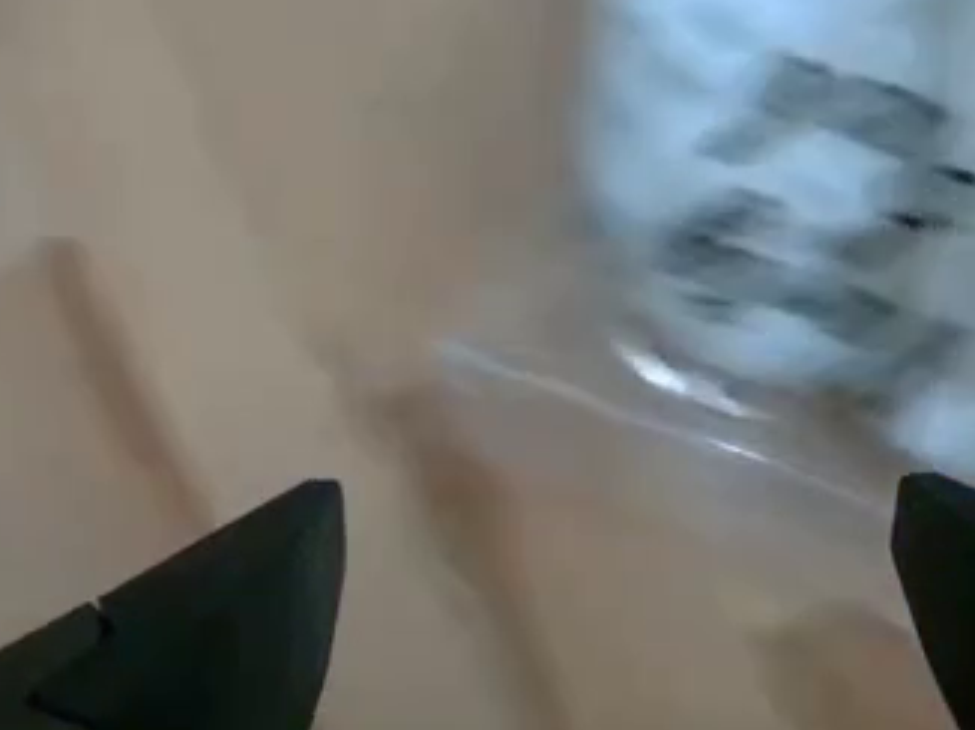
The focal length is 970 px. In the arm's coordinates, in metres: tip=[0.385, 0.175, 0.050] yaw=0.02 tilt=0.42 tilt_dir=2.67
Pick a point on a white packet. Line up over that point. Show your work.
White packet: pixel (934, 31)
Spot straight below the gripper: (729, 410)
Gap right in the picture ≈ 0.028 m
Gap up in the picture ≈ 0.055 m
Picture right, in the arm's axes = (cos(yaw), sin(yaw)) = (cos(0.02), sin(0.02)) = (1.000, 0.020)
Picture up, in the arm's axes = (-sin(yaw), cos(yaw)) = (-0.020, 1.000)
Move = gap right * picture right + gap up * picture up = 0.028 * (1.000, 0.020) + 0.055 * (-0.020, 1.000) = (0.027, 0.056) m
New position = tip + move = (0.385, 0.175) + (0.027, 0.056) = (0.412, 0.231) m
Length of the move = sqrt(0.027^2 + 0.056^2) = 0.062 m
Lined up already (within 0.02 m)? 0.062 >= 0.02, so no
